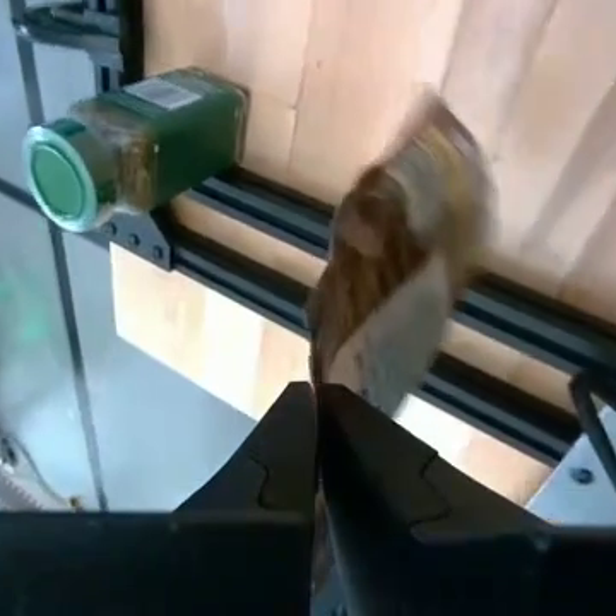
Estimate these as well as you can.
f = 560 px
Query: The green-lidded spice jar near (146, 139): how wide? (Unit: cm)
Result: 5.1 cm
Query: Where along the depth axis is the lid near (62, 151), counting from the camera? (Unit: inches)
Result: 8.4 in
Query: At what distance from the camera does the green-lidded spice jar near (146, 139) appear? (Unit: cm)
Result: 22.7 cm
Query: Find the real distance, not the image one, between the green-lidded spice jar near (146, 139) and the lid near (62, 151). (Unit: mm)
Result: 34 mm
